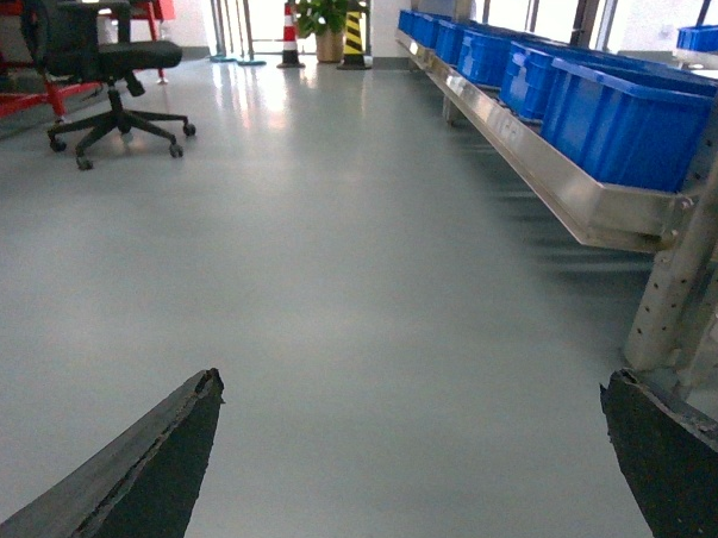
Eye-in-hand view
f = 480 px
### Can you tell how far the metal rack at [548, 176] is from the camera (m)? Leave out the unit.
0.963

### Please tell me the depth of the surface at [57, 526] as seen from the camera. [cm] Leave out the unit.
6.3

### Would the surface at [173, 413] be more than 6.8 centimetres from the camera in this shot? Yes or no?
yes

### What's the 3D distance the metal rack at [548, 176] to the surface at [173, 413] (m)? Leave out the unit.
0.995

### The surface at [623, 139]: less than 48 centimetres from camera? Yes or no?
no

